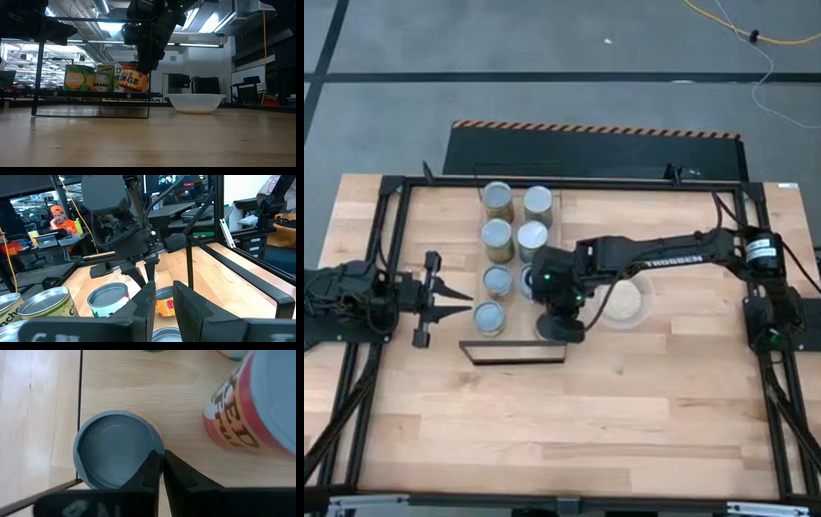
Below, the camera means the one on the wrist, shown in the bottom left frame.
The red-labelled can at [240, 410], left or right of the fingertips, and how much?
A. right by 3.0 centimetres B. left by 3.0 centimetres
A.
